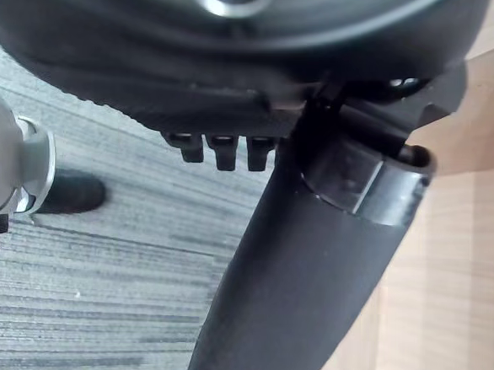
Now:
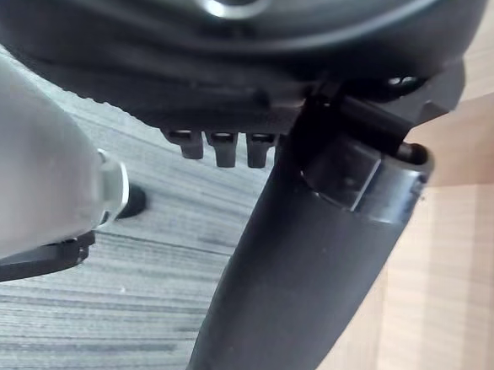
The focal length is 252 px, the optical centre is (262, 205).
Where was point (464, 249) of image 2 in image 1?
[464, 241]
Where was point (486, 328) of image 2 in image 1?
[492, 327]
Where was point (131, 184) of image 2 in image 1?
[88, 172]
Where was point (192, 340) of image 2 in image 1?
[164, 351]
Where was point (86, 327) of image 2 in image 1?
[33, 338]
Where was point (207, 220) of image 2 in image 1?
[180, 215]
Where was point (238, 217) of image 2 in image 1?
[216, 211]
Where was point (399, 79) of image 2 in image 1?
on the gripper
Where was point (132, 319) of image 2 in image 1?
[90, 329]
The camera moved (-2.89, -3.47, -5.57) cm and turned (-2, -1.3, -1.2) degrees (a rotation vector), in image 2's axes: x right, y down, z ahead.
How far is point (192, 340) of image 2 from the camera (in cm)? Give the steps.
In image 1: (164, 351)
Lens distortion: small
Corrected for the turn = (164, 351) rotated by (2, 1.3, 1.2) degrees = (169, 336)
Shift in x = 169 - 192 = -23 px
Pixels from centre = 169 - 262 = -93 px
Depth = (focal length · move right - pixels from centre · move ahead) / shift = (252 · (-2.89) - (-93) · (-5.57)) / (-23) = (-728.28 - 518.01) / (-23) = -1246.29 / (-23) = 54.2 cm
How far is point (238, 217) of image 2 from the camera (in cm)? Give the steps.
In image 1: (216, 211)
Lens distortion: small
Corrected for the turn = (216, 211) rotated by (2, 1.3, 1.2) degrees = (222, 201)
Shift in x = 222 - 238 = -16 px
Pixels from centre = 222 - 262 = -40 px
Depth = (focal length · move right - pixels from centre · move ahead) / shift = (252 · (-2.89) - (-40) · (-5.57)) / (-16) = (-728.28 - 222.8) / (-16) = -951.08 / (-16) = 59.4 cm
